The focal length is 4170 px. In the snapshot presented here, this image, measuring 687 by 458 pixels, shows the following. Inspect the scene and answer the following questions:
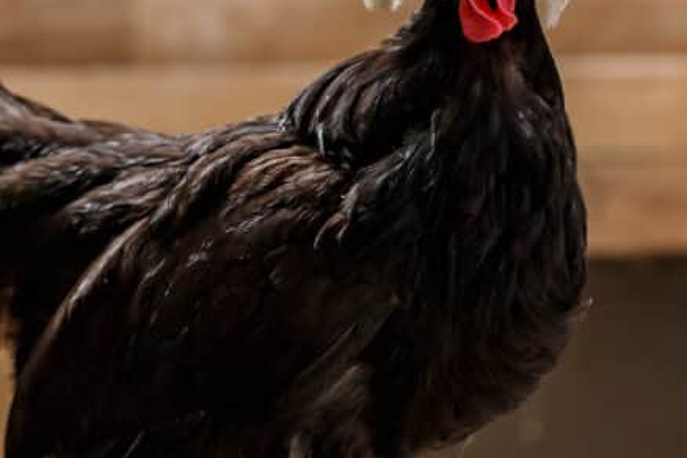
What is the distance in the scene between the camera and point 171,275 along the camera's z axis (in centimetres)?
254

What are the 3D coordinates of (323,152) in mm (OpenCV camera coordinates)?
(-12, -46, 2512)

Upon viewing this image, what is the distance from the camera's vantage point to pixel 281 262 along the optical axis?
8.07 ft

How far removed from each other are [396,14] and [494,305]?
197cm

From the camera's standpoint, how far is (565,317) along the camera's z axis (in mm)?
2479

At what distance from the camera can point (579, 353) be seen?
4512 mm

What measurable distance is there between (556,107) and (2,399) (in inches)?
80.8

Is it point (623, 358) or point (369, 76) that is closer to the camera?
point (369, 76)

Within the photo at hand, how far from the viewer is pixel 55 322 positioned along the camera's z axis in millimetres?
2655

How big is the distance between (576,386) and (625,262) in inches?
5.8

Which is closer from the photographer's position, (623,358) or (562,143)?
(562,143)

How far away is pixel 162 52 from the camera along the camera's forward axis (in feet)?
14.4

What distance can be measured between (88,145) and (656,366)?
5.78 ft

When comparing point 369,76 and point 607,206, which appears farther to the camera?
point 607,206

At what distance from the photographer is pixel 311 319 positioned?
2.44 m

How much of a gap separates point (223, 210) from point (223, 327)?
0.08 metres

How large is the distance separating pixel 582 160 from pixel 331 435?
1.92 meters

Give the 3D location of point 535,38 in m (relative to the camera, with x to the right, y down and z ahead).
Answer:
(0.11, -0.11, 2.47)

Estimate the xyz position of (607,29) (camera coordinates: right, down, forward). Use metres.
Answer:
(0.28, -0.21, 4.37)

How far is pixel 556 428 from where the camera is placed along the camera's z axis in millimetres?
4532

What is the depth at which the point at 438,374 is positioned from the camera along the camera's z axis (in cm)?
243
